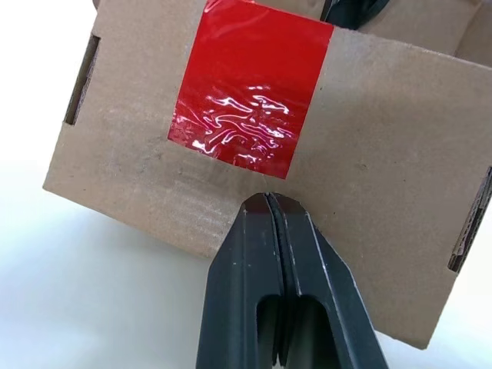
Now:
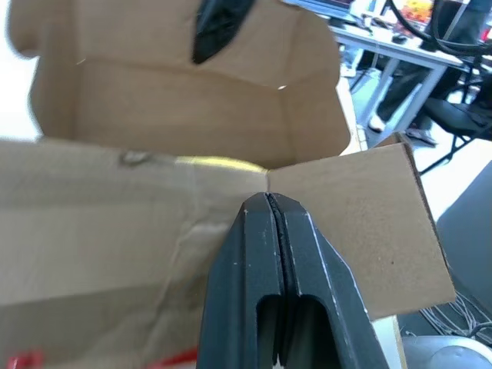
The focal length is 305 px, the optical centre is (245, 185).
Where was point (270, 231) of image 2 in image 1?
on the gripper
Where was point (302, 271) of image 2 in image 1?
on the gripper
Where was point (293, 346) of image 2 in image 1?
on the gripper
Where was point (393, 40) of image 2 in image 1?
out of view
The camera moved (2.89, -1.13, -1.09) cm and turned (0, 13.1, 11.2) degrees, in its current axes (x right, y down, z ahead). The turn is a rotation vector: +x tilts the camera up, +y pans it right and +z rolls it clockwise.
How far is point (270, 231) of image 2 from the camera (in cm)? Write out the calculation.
In image 1: it moves with the camera, so can't triangulate
Estimated depth ≈ 7.2 cm
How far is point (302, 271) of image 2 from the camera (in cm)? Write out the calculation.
In image 1: it moves with the camera, so can't triangulate
Estimated depth ≈ 6.2 cm
